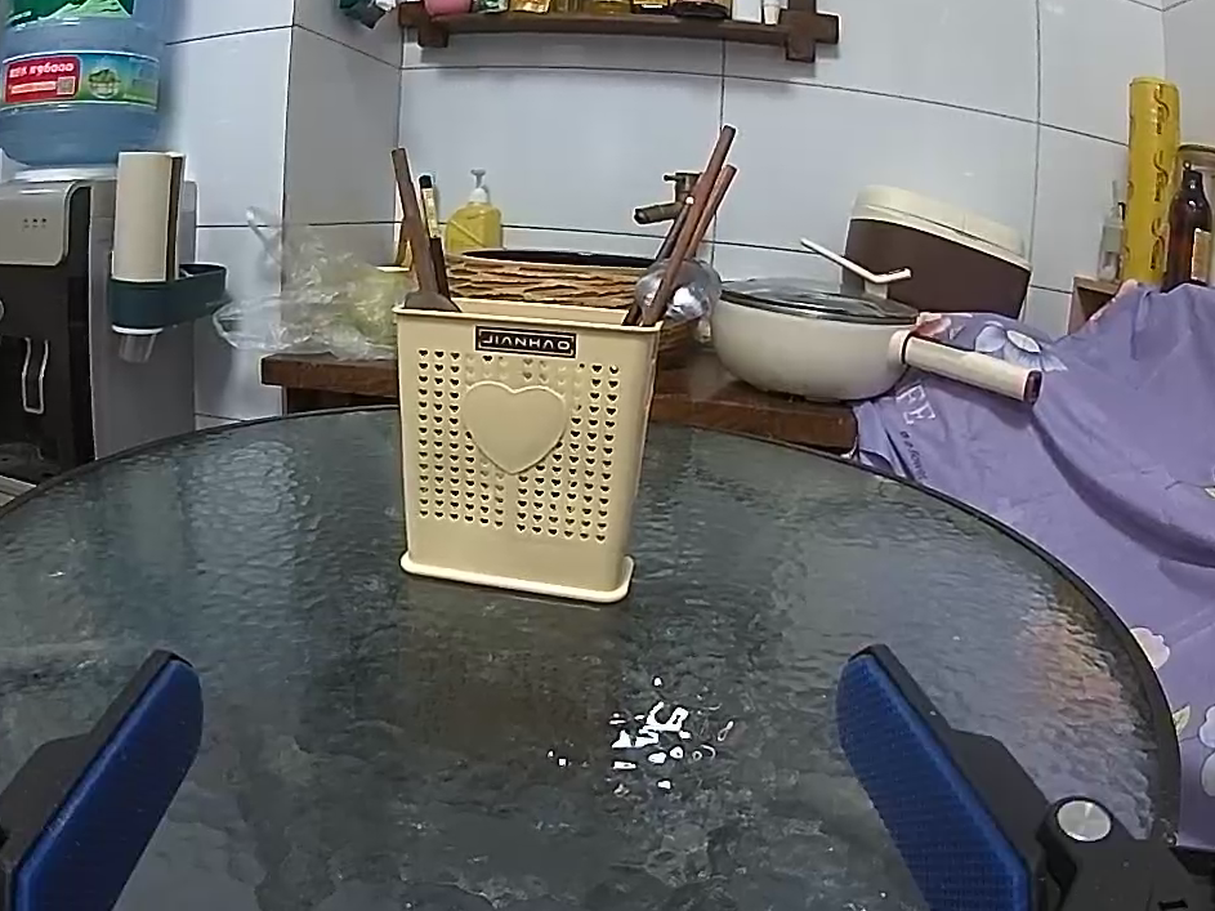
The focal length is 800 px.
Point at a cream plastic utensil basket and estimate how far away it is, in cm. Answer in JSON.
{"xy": [521, 402], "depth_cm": 41.9}
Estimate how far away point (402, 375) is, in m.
0.433
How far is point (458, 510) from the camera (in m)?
0.449
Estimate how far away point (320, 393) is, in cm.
110.1
